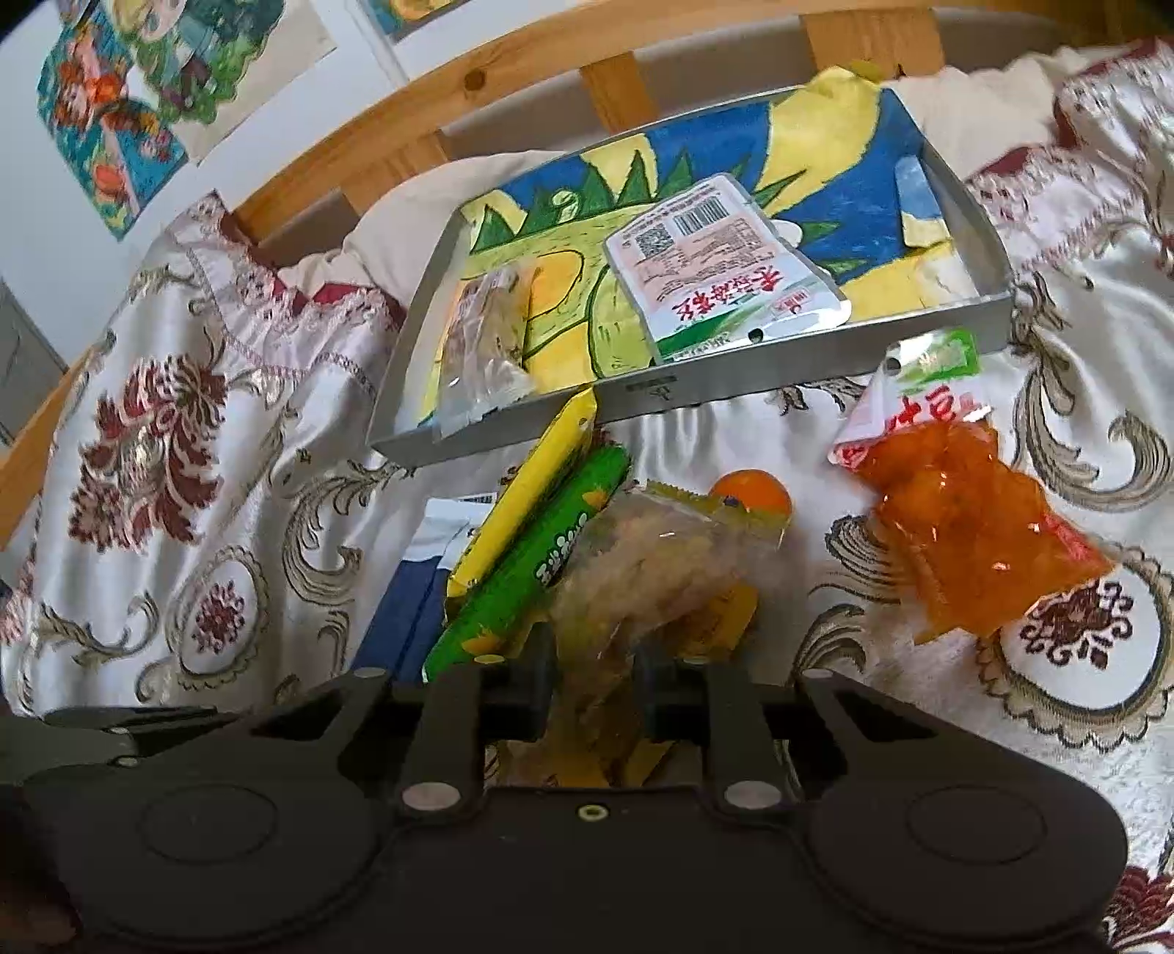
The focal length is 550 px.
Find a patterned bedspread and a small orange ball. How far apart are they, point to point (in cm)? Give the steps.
Patterned bedspread: pixel (221, 534), depth ~ 27.9 cm
Small orange ball: pixel (760, 494), depth ~ 19.8 cm
Difference in the image plane ~ 28.9 cm
Depth difference = 27.9 - 19.8 = 8.1 cm
Distance = sqrt(difference in the image plane**2 + depth difference**2) = sqrt(28.9**2 + 8.1**2) = 30.0 cm
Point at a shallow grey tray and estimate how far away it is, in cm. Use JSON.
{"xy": [850, 349], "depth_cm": 20.4}
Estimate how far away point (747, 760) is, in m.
0.06
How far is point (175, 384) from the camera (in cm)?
33.7
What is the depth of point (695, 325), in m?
0.26
